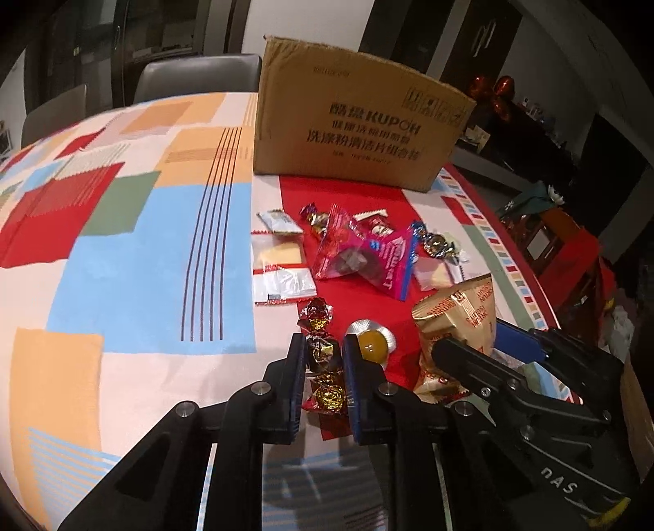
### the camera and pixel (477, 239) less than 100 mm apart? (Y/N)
N

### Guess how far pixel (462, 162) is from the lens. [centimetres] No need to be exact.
206 cm

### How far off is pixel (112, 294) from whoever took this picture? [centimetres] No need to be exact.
14 cm

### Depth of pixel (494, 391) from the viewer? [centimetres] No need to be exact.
8 cm

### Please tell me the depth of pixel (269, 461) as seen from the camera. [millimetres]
109 mm

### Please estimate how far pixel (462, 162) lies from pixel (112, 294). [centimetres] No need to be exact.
273 cm

